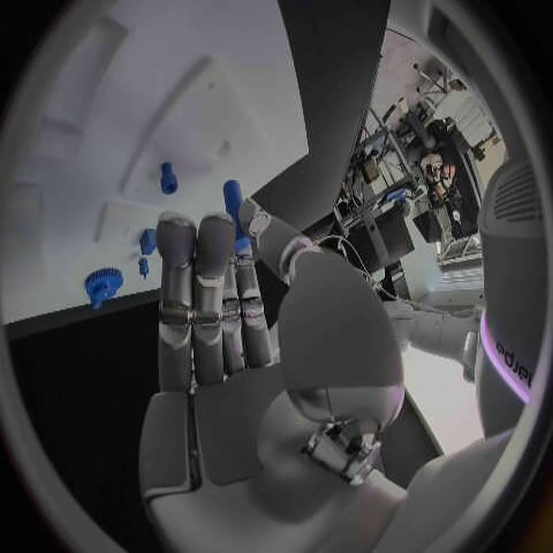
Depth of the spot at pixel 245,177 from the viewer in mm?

181 millimeters

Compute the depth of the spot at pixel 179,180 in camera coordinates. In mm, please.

122 millimeters

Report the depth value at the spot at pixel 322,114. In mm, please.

140 millimeters

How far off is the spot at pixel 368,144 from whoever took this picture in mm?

818 millimeters

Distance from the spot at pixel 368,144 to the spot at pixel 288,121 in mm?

1136 millimeters

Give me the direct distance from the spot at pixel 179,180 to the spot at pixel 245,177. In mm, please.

86 millimeters

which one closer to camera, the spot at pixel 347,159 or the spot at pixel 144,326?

The spot at pixel 347,159

